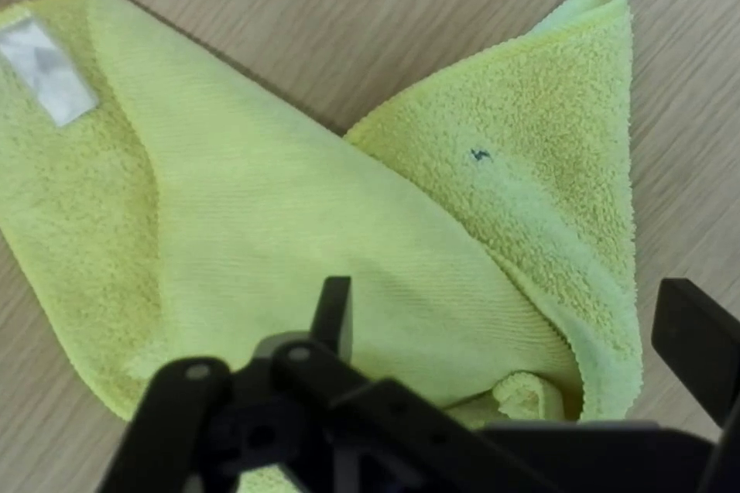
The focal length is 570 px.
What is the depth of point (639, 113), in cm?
23.0
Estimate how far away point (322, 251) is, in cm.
18.5
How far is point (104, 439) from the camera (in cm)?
23.5
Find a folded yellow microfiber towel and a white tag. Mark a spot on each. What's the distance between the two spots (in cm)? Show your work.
Folded yellow microfiber towel: pixel (272, 206), depth ≈ 18.7 cm
White tag: pixel (43, 68), depth ≈ 20.1 cm
Difference across the image ≈ 9.7 cm
Depth difference = 20.1 − 18.7 = 1.4 cm
Total distance = √(difference across the image² + depth difference²) = √(9.7² + 1.4²) = 9.8 cm
